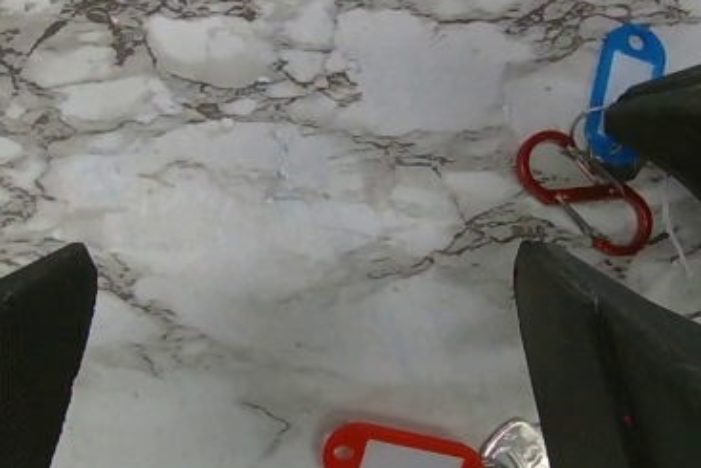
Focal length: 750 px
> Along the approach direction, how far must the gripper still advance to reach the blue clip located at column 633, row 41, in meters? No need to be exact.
approximately 0.11 meters
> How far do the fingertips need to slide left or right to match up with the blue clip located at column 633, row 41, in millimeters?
right by 107 millimeters
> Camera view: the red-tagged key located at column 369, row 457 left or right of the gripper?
right
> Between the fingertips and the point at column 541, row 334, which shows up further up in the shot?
the fingertips
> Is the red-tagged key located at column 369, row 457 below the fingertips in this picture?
yes
